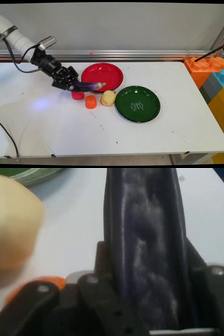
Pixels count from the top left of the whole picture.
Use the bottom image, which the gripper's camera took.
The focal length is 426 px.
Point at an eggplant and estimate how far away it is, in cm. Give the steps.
Position in the image: (143, 199)
Edge pixels: (106, 185), (178, 182)
Size in the image = sqrt((178 - 106)^2 + (185 - 182)^2) = 72 px
Real size ≈ 2.8 cm
Distance = focal length * real size / size in the image = 426 * 2.8 / 72 = 16.6 cm
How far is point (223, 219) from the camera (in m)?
0.441
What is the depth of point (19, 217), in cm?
32.7
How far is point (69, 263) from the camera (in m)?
0.375
